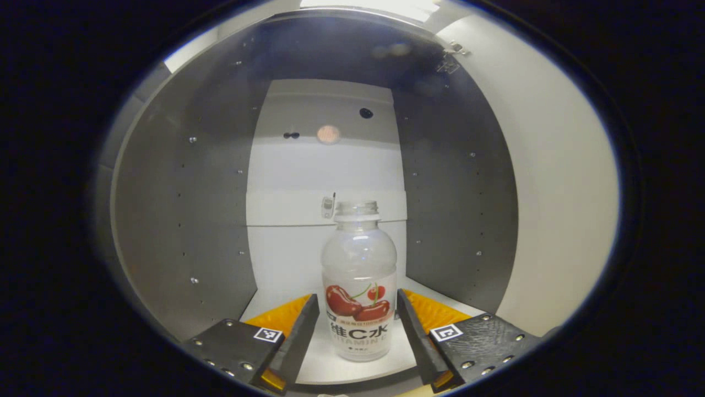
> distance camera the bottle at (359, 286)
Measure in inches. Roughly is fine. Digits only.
4
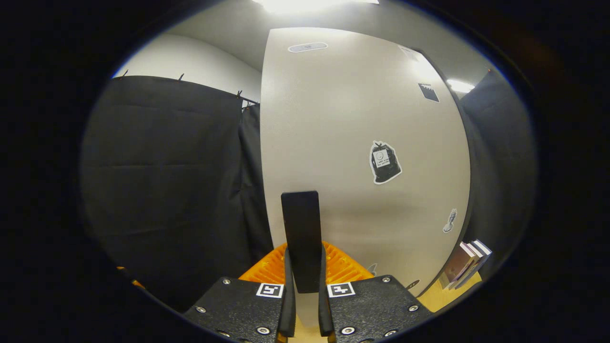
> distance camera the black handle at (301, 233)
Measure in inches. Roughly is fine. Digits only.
5
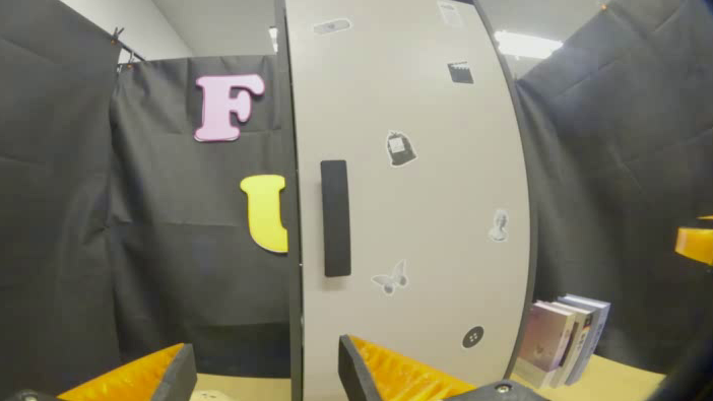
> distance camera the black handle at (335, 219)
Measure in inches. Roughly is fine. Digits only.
17
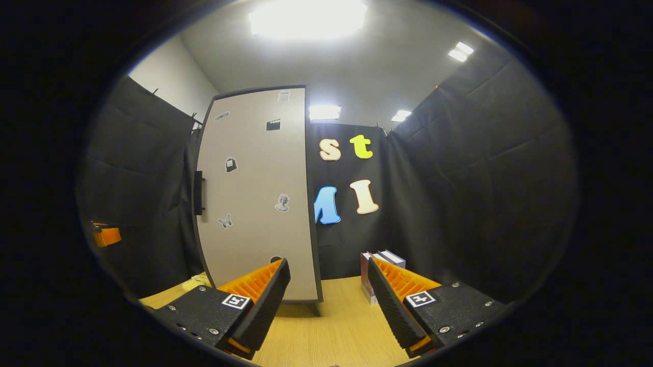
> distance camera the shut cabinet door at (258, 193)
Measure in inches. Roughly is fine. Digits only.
16
